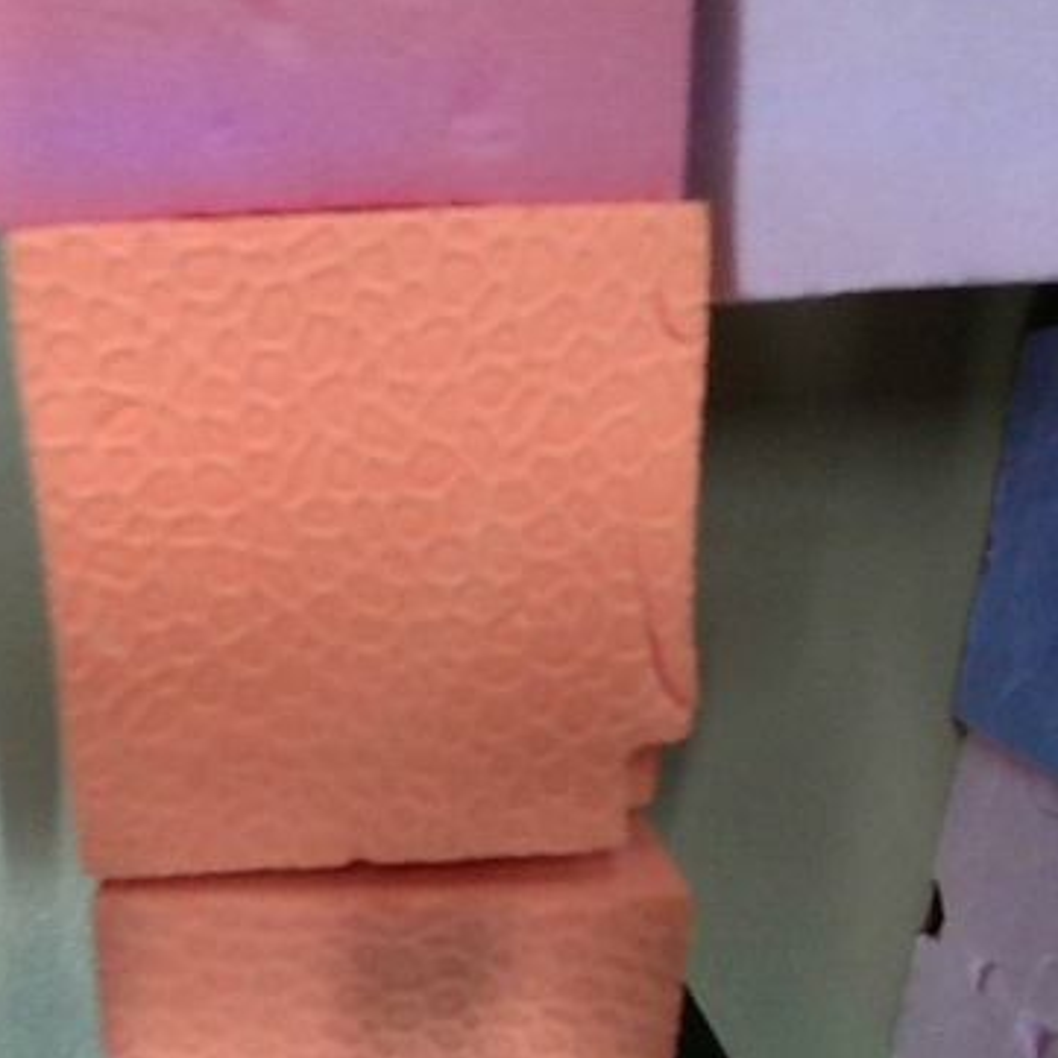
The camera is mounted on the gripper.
the orange block at column 367, row 458 span across: 6 cm
depth reading for the orange block at column 367, row 458: 10 cm
the pink block at column 177, row 54 distance from viewpoint: 9 cm
